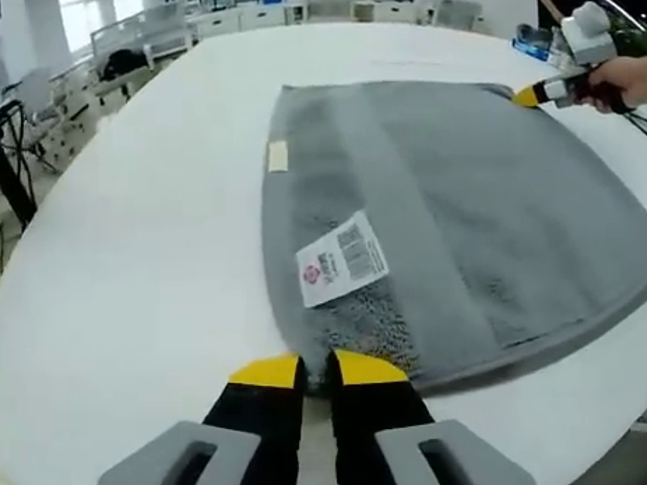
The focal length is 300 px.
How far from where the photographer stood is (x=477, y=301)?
0.428ft

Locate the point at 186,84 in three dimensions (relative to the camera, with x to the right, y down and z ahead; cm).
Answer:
(-24.5, -27.1, 42.5)

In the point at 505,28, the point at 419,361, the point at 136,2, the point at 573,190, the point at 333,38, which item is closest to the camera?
the point at 419,361

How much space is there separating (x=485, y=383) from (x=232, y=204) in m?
0.191

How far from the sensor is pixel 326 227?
17.0 cm

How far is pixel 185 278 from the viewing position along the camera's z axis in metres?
0.162

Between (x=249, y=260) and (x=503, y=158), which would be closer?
(x=249, y=260)

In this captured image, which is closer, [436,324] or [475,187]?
[436,324]

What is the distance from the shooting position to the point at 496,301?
129 millimetres

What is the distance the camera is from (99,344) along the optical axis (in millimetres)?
130

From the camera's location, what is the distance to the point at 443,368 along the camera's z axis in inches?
4.40

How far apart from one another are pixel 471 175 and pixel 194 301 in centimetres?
20.4

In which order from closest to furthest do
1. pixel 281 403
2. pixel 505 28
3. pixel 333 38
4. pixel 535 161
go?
pixel 281 403
pixel 535 161
pixel 333 38
pixel 505 28

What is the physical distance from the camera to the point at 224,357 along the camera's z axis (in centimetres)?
13.1

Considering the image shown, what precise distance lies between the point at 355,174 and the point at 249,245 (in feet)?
0.285

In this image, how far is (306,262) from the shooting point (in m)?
0.156

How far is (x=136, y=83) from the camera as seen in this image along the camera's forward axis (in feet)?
6.271

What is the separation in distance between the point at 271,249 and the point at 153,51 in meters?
2.766

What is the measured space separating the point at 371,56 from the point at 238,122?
0.346 meters

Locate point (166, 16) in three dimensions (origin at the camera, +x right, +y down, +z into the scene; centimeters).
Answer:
(-150.4, -206.3, 185.8)

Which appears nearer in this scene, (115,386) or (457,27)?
(115,386)

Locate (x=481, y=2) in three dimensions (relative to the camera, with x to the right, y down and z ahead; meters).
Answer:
(1.690, -2.540, 2.026)

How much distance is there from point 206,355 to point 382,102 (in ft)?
0.922
